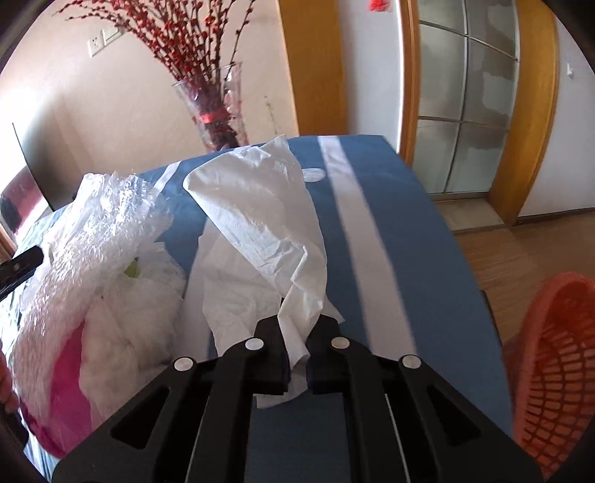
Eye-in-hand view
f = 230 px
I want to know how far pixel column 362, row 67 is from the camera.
I'd say 52.2 centimeters.
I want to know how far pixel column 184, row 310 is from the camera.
I'd say 15.1 centimeters.
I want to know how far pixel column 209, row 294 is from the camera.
I'd say 14.8 centimeters.
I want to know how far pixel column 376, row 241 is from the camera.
I'd say 17.4 centimeters.
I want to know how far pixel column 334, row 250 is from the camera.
I'd say 17.3 centimeters.
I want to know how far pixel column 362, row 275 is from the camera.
I'd say 15.4 centimeters.
